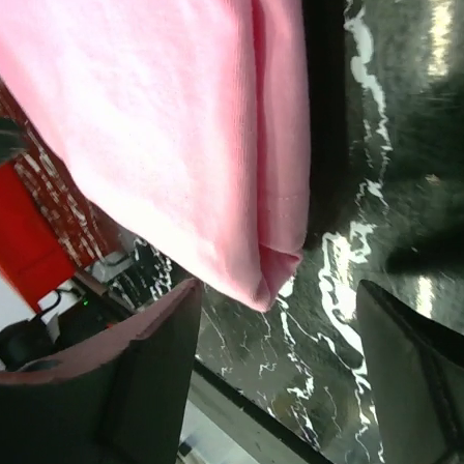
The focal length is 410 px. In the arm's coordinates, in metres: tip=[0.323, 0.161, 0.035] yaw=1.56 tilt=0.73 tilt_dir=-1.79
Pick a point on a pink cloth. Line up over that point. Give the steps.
Pink cloth: at (165, 88)
Spot straight below the gripper: (324, 247)
Gap right in the image ≈ -0.048 m
Gap up in the image ≈ 0.062 m
Image right, in the arm's axes = (cos(yaw), sin(yaw)) = (cos(1.56), sin(1.56)) = (0.011, 1.000)
Image up, in the arm's axes = (-sin(yaw), cos(yaw)) = (-1.000, 0.011)
Move = gap right · image right + gap up · image up = -0.048 · (0.011, 1.000) + 0.062 · (-1.000, 0.011) = (-0.063, -0.047) m
Goal = tip + move = (0.323, 0.161) + (-0.063, -0.047) = (0.260, 0.114) m
Distance to move = √((-0.063)² + (-0.047)²) = 0.079 m
Lined up to begin with (within 0.02 m)? 0.079 ≥ 0.02, so no
